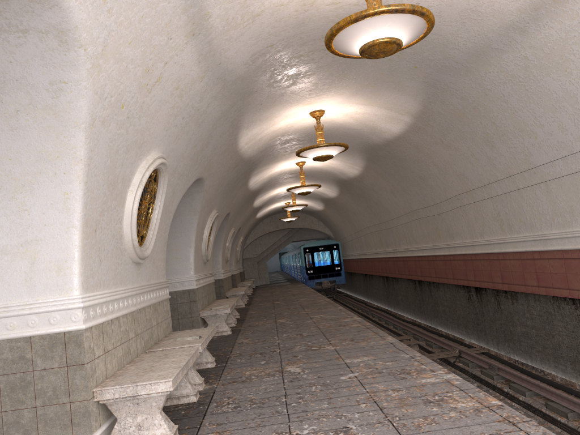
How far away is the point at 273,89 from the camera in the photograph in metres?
7.48

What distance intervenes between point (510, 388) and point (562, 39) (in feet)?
16.4

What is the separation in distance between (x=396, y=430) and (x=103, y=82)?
128 inches

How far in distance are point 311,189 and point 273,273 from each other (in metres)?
44.0

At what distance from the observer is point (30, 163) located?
369 cm

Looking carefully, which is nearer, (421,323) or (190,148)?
(190,148)

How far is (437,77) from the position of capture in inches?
285

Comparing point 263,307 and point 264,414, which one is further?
point 263,307

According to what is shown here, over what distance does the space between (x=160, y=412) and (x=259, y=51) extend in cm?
405

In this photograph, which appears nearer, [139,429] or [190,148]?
[139,429]

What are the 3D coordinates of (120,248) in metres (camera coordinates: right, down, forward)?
(-1.66, 0.30, 4.91)

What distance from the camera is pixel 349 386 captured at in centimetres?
493

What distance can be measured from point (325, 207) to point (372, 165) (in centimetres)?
1016

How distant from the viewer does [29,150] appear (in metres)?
3.64

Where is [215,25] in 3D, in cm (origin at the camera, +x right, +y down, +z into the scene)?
(-69, -178, 465)

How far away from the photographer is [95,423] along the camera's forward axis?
12.5 ft

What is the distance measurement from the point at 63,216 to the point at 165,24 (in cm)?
169

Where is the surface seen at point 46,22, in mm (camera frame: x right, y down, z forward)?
(-1399, -1119, 2889)

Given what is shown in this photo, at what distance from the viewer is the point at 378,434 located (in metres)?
3.56

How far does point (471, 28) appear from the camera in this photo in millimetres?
5782

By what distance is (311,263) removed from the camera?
26411 millimetres

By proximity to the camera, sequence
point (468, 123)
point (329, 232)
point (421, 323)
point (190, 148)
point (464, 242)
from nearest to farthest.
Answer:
point (190, 148) → point (468, 123) → point (464, 242) → point (421, 323) → point (329, 232)

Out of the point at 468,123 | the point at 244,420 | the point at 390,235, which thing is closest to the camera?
the point at 244,420
